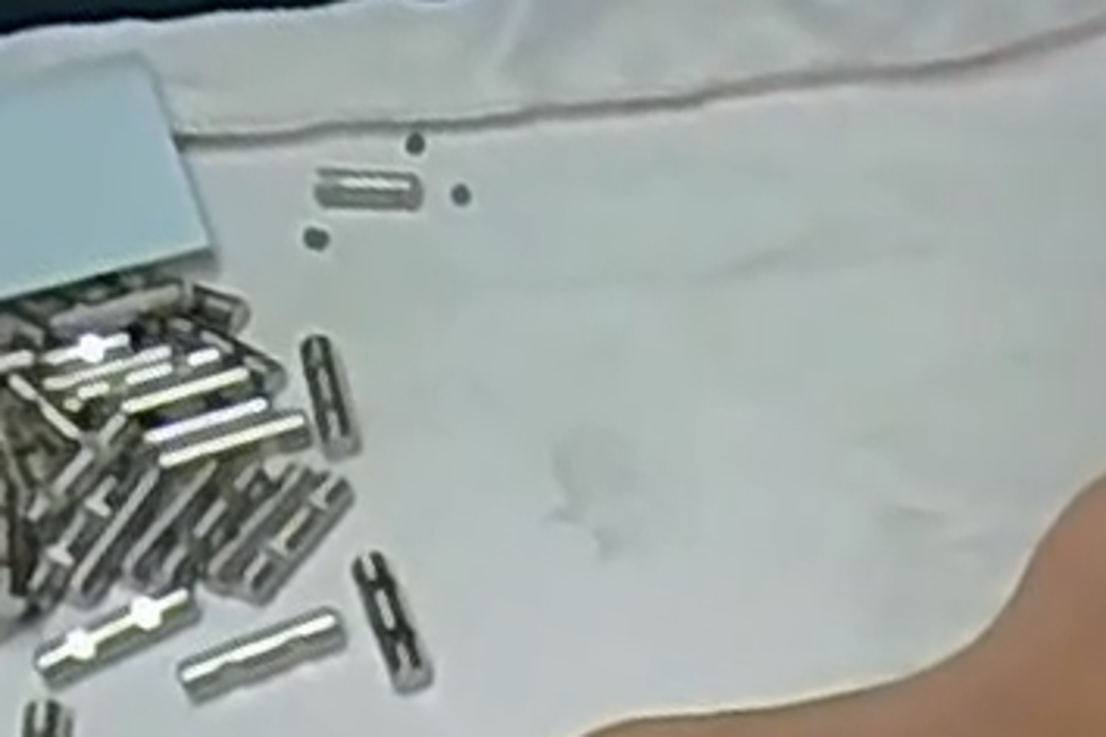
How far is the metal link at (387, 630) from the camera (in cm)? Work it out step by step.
Opposite edges: (363, 551), (418, 692)
Real size ~ 1.9 cm
Apparent size = sqrt((418 - 363)**2 + (692 - 551)**2) = 151 px
Focal length ~ 2170 px
Distance = focal length * real size / apparent size = 2170 * 1.9 / 151 = 27.3 cm
